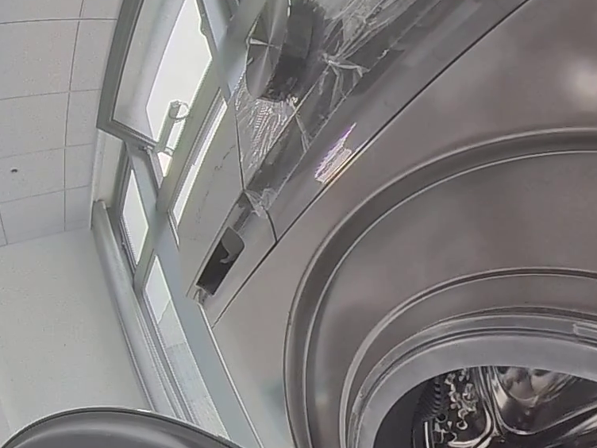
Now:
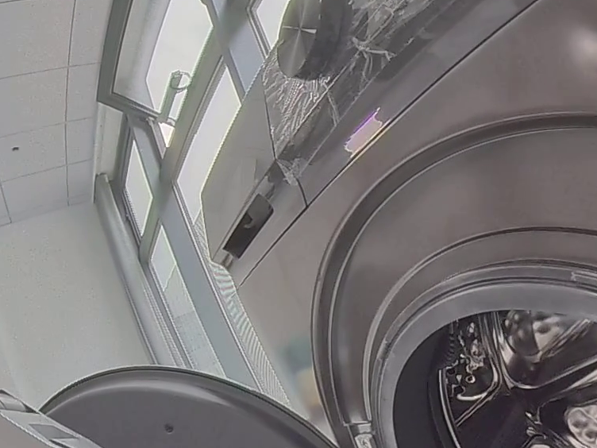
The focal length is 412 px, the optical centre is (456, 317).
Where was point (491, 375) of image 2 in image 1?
[483, 420]
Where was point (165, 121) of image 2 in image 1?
[163, 151]
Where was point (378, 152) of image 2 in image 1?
[351, 180]
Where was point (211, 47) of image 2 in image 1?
[210, 78]
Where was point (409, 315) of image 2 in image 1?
[386, 367]
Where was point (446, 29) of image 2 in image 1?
[425, 37]
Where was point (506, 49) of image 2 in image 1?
[494, 57]
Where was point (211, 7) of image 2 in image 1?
[211, 38]
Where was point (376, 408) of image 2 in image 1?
out of view
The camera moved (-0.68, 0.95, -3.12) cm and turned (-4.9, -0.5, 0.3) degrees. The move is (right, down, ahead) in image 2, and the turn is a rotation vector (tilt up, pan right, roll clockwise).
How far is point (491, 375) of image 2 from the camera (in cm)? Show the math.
In image 1: (483, 420)
Lens distortion: small
Without the rotation = (483, 420) rotated by (4.9, 0.5, -0.3) degrees = (487, 383)
Disparity in y = 383 − 375 = 8 px, too small to triangulate
Depth ≈ 62.2 cm
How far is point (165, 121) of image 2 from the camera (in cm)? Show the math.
In image 1: (163, 151)
Lens distortion: too large to triangulate
Depth ≈ 199.2 cm
